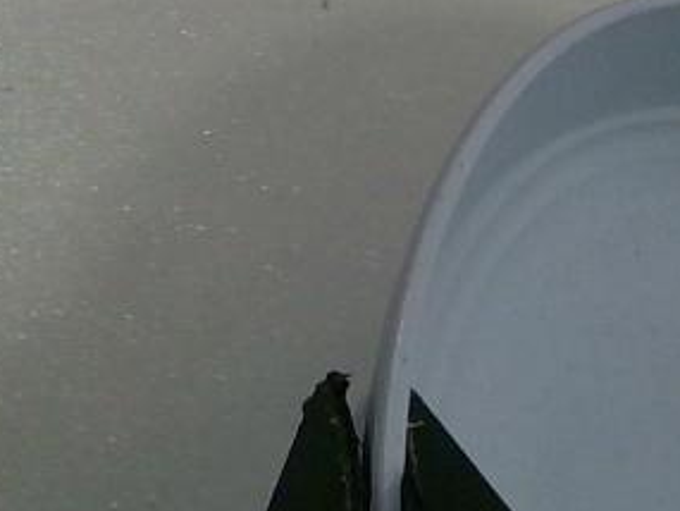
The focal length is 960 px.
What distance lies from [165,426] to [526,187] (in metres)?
0.062

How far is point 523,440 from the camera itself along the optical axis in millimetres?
130

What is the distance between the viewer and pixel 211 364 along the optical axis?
13.6cm

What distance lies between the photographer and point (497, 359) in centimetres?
13.3

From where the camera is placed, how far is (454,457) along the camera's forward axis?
0.088m

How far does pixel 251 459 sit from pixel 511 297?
0.140ft

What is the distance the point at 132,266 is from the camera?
0.138 meters

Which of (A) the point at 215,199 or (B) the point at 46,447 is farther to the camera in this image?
(A) the point at 215,199

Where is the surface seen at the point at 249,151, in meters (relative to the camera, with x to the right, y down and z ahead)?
(-0.015, -0.017, 0.154)

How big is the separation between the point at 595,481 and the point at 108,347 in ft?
0.224

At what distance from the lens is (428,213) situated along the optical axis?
10.4 centimetres

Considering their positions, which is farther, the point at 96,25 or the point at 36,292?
the point at 96,25

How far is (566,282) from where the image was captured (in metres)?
0.144

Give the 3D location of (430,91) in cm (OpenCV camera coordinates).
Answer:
(1.6, -3.0, 17.5)

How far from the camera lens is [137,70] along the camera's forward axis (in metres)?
0.151

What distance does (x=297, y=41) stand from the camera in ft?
0.549

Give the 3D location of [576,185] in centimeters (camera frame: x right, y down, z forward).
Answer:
(3.6, -1.1, 15.1)

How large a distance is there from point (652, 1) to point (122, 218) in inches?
3.25

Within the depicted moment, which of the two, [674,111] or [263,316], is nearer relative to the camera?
[263,316]
